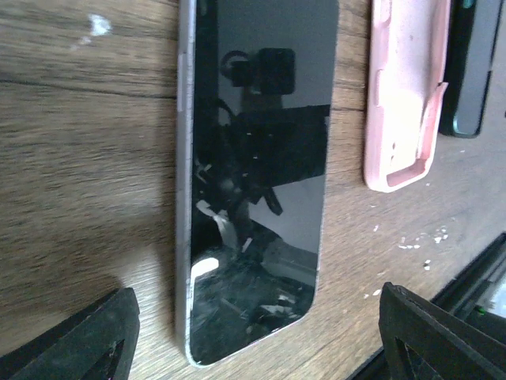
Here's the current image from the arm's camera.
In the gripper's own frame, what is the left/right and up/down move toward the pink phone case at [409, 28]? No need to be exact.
4 in right, then 3 in up.

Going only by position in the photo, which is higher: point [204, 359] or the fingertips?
The fingertips.

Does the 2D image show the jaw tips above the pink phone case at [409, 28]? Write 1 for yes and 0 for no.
0.

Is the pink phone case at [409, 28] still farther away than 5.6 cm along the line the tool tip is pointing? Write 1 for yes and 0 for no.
1

